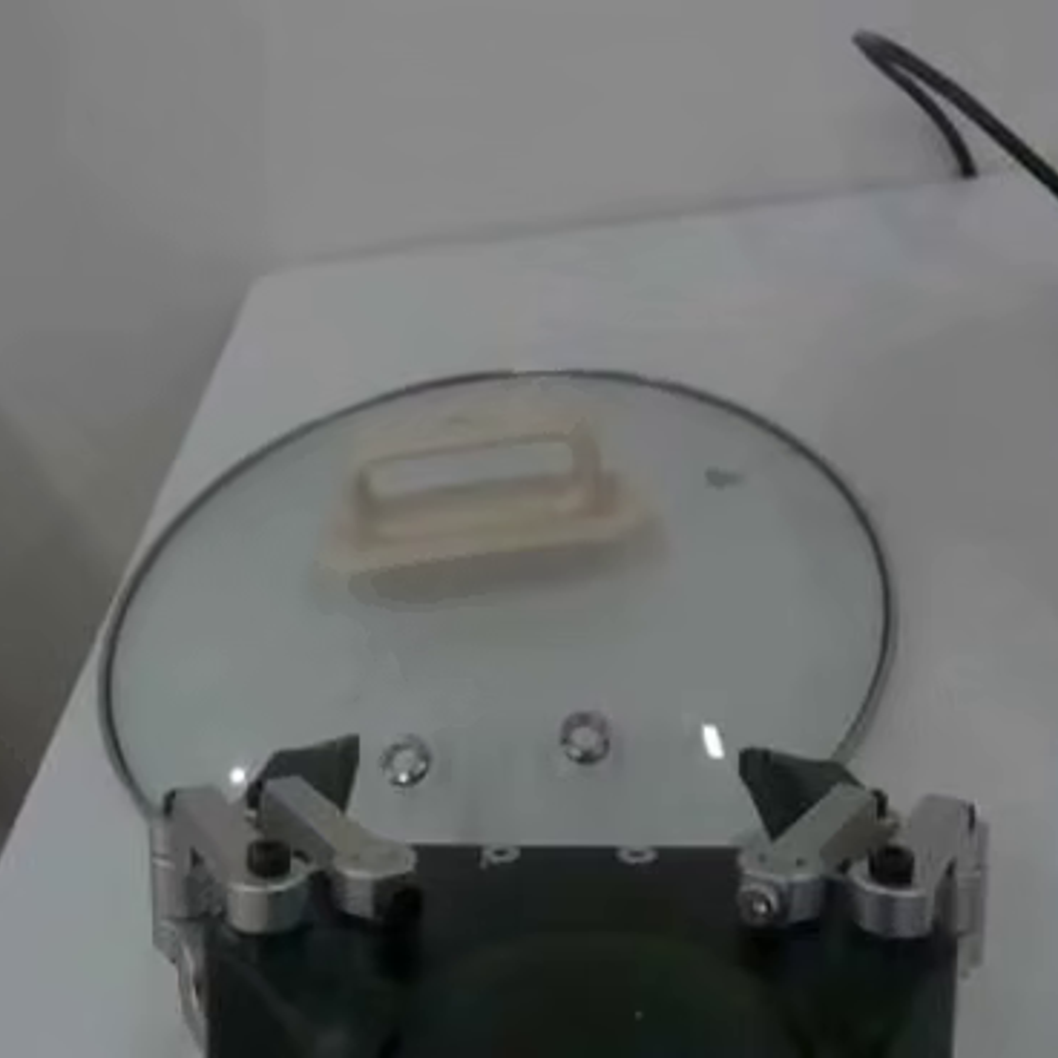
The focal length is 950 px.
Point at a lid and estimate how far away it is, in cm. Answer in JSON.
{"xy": [533, 579], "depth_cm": 34.5}
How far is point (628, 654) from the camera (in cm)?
31.2
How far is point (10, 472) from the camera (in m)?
0.687
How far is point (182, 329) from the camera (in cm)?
62.5
